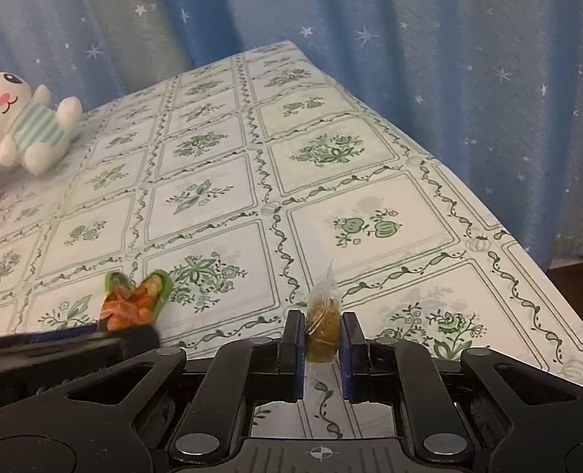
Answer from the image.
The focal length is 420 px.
Camera distance of the point at (346,123)? Its depth is about 33.4 cm.
The point at (142,129) is how far from the camera? 46.2 cm from the camera.
Which has more distance from the camera: the point at (528,229) or the point at (141,160)? The point at (528,229) is further away.
Taking the point at (346,324) as the reference, how far behind it is the point at (165,156) in depth? Approximately 26.4 cm.
How far would I have to move to get from the point at (141,160) to the point at (142,129) in a straight line? Looks like 8.4 cm.
Estimate how far from the lens the point at (561,396) is. Its depth is about 6.4 cm.
Please estimate how far the point at (346,324) lies from the point at (346,123). Around 24.4 cm.
